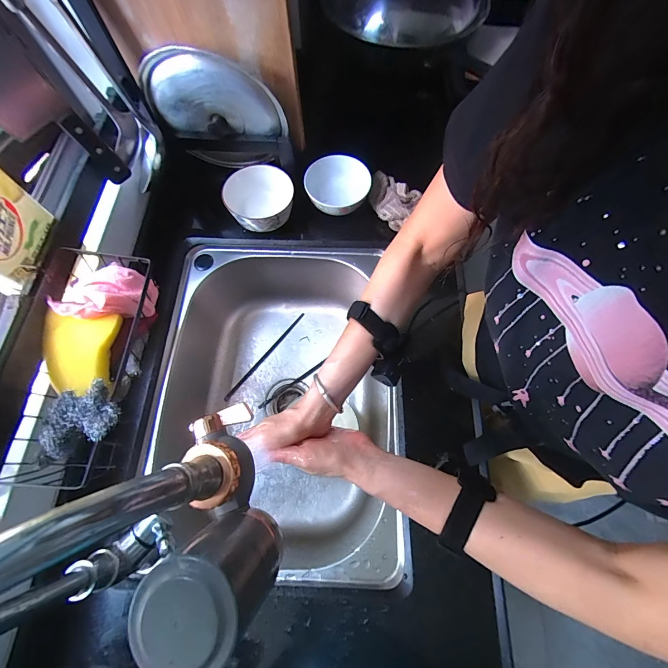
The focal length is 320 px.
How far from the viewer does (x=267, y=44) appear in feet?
1.49

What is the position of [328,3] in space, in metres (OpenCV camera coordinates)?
(-0.011, -0.689, 0.673)

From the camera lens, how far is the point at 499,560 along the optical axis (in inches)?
10.43

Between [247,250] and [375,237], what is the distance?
0.849ft

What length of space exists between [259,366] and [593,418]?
0.64 metres

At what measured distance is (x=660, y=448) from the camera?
18.2 centimetres

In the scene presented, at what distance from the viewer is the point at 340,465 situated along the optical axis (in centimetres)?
34.2

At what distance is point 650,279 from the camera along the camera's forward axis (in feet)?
0.54

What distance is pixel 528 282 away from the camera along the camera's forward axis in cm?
23.6

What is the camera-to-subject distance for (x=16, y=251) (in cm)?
35.3

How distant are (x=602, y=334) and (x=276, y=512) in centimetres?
62.6

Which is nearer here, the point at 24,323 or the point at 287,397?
the point at 24,323

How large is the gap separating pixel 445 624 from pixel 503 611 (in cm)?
8.2

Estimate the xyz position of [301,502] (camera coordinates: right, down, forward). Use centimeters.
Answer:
(-6.5, 33.7, 64.5)

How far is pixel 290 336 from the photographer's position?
78.0 centimetres

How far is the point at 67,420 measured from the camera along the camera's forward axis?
329 mm

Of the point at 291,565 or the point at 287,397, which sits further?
the point at 287,397

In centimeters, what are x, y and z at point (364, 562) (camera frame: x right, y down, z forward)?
(4.5, 33.0, 46.6)

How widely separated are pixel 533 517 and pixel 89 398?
0.42 m

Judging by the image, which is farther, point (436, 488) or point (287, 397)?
point (287, 397)

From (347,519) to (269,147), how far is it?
2.309 ft

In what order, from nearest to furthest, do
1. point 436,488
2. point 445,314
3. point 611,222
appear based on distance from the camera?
point 611,222 < point 436,488 < point 445,314

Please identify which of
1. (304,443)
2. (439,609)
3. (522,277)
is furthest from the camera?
(439,609)
